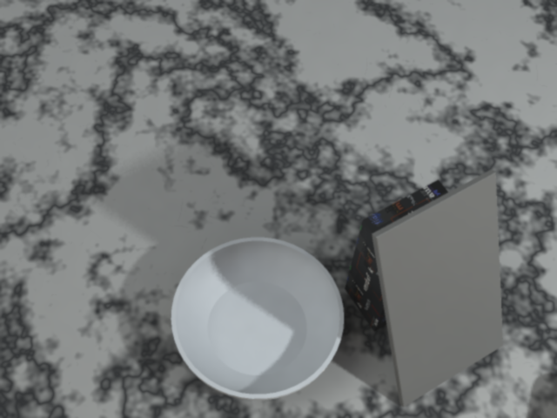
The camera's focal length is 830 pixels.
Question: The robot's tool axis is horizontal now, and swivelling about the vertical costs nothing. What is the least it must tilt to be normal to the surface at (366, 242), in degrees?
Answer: Around 0 deg

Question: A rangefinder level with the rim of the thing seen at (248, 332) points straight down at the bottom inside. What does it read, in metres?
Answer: Around 0.025 m

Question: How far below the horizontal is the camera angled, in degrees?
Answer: Around 61 deg

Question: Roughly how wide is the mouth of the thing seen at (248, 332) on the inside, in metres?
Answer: Around 0.114 m

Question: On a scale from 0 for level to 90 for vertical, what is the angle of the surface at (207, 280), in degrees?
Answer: Around 41 deg

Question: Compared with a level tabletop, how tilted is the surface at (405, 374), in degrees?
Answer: Around 64 deg

